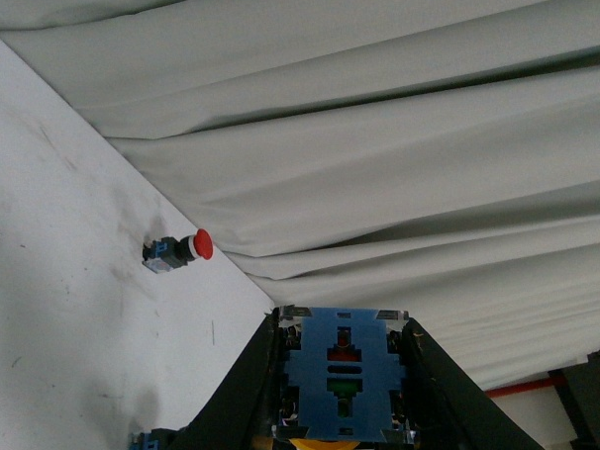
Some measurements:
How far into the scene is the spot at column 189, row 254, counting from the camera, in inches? 18.0 in
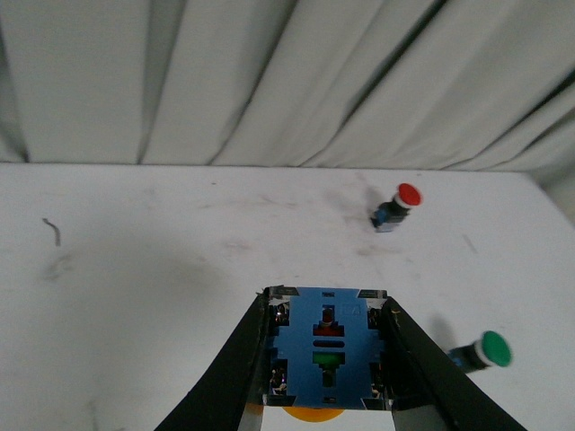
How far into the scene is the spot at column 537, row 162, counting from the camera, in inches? 29.0 in
